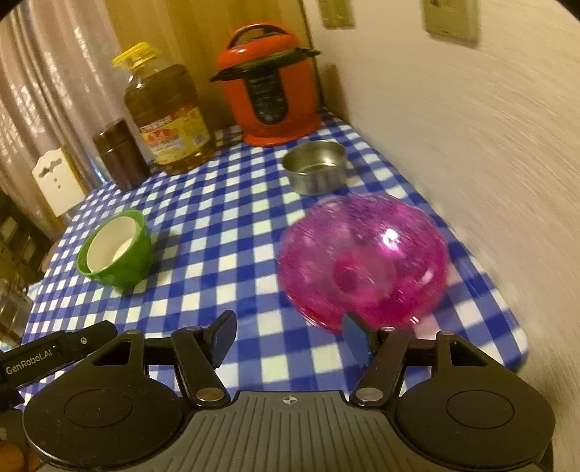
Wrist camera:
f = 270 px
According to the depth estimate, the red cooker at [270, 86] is 48.1 centimetres from the camera.
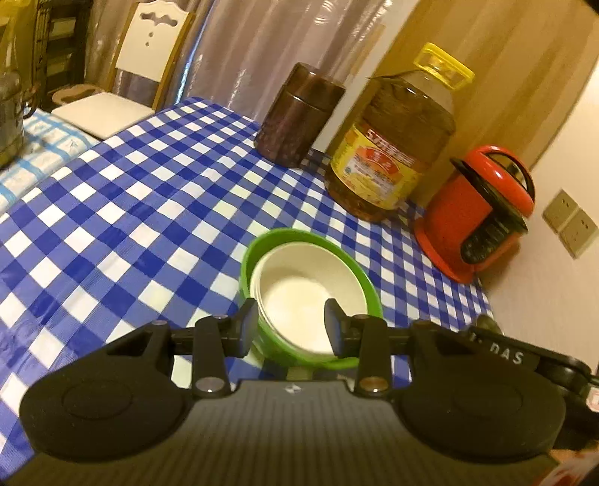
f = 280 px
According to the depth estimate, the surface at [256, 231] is 37.8 centimetres from the camera.
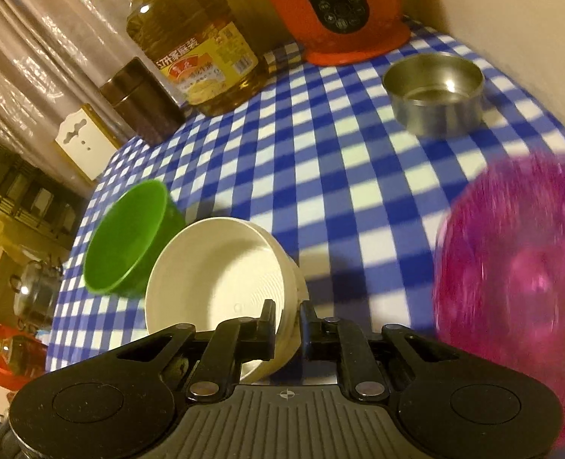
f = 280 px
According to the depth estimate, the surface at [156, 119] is 53.1 centimetres from the camera.
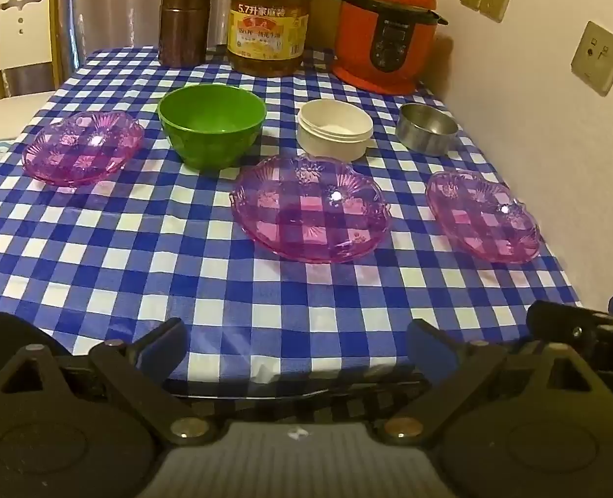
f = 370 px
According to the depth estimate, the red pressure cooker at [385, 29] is 61.3 centimetres from the camera.
